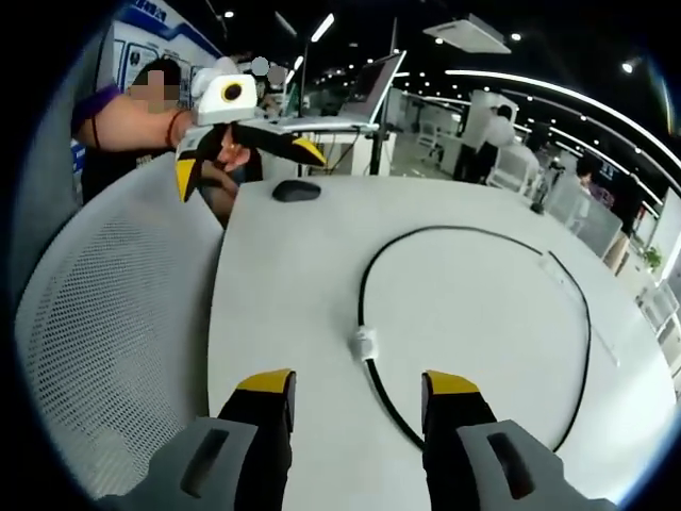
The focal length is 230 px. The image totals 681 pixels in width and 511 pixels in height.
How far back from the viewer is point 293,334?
205 mm

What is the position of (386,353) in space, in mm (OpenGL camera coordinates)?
(34, -83, -198)

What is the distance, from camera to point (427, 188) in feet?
1.904

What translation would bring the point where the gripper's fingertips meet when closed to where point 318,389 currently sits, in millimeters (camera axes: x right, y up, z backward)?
(-30, -41, -40)

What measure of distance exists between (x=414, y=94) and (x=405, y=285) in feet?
18.389

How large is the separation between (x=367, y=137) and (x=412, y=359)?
26.88 inches

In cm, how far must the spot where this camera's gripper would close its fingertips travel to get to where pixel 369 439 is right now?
7.3

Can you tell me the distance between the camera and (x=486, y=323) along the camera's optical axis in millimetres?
234

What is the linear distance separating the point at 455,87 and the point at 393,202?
5.052m

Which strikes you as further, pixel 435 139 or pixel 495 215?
pixel 435 139

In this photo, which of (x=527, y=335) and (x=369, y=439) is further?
(x=527, y=335)

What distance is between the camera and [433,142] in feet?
13.244

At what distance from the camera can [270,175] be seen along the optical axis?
1579mm

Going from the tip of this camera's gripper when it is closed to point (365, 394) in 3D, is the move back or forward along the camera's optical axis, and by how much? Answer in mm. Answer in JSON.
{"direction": "forward", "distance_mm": 40}

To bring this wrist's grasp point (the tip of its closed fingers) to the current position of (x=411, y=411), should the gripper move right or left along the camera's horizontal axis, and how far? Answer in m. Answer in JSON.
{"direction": "right", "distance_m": 0.046}

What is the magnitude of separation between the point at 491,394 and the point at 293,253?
29.2 cm

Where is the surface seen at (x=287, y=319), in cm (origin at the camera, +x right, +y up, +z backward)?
(-6.3, -5.5, -21.7)

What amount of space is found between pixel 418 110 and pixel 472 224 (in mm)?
5160

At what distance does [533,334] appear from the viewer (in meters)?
0.218

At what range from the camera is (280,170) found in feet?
5.080

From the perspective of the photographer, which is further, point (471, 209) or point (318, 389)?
point (471, 209)

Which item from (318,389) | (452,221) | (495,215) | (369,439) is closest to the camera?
(369,439)

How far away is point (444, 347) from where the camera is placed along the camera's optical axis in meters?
0.206

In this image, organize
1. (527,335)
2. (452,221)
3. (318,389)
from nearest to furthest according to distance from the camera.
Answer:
(318,389) → (527,335) → (452,221)

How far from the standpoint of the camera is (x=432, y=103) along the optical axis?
382.0cm

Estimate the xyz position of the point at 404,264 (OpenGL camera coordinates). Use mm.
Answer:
(75, 0, -306)

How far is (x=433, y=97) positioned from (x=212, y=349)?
5589 millimetres
